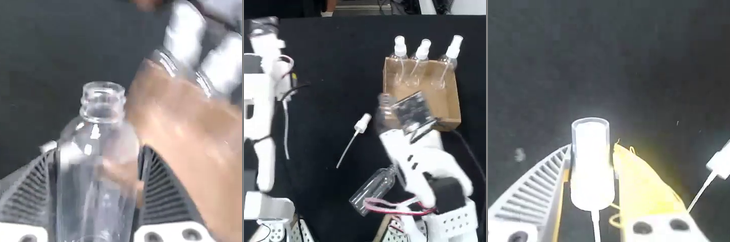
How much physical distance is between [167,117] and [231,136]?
0.087 meters

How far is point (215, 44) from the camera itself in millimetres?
418

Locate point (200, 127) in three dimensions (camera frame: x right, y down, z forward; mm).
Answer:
(108, 9, 337)

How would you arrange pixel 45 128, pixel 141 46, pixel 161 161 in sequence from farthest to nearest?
1. pixel 141 46
2. pixel 45 128
3. pixel 161 161

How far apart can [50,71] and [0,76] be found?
6.3 cm

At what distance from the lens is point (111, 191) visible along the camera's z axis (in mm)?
116

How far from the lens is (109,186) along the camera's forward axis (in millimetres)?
115

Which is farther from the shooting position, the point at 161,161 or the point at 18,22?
the point at 18,22

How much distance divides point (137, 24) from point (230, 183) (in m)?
0.279

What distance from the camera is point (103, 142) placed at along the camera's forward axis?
0.112m

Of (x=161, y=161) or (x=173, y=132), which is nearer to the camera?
(x=161, y=161)

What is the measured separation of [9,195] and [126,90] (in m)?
0.259

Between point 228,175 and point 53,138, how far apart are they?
221mm

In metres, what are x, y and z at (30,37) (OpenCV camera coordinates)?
(-0.130, -0.121, 0.340)

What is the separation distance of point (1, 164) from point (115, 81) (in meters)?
0.179

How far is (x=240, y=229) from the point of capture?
0.246m

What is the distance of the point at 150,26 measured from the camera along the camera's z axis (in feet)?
1.334

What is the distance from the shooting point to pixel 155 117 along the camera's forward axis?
1.077ft

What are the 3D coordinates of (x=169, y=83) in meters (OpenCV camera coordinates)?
(0.063, -0.049, 0.315)

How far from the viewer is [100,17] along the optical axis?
391 millimetres

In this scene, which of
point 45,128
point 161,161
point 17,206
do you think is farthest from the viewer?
point 45,128

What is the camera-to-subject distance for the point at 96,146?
11.2cm
